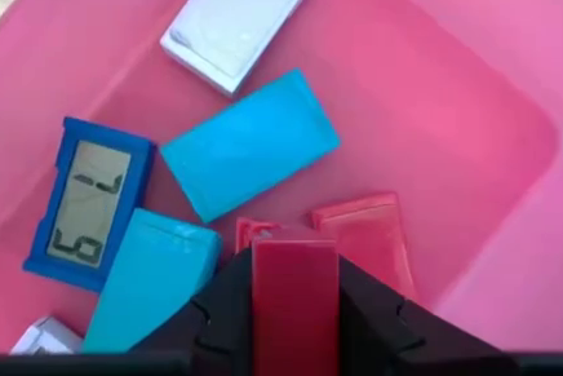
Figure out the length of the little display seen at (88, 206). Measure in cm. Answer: Around 6.2 cm
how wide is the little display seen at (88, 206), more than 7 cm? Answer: No
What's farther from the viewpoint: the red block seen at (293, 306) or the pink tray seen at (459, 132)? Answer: The pink tray
